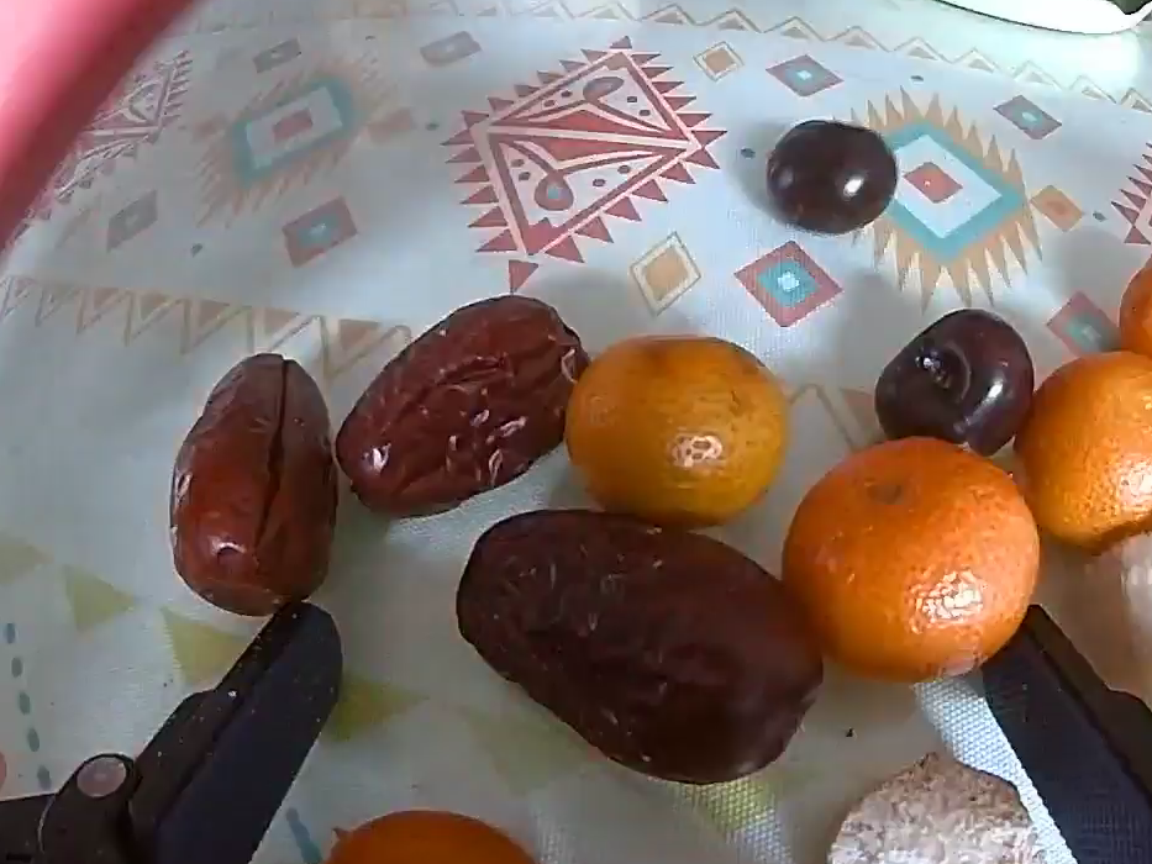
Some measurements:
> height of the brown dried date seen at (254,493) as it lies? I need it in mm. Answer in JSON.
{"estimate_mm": 29}
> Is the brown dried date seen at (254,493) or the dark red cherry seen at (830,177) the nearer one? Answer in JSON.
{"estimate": "brown dried date"}
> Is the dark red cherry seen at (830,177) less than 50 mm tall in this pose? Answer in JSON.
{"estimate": true}
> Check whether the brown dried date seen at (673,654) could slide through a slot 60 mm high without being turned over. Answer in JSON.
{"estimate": true}
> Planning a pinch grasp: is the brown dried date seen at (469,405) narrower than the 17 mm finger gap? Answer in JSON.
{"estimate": false}
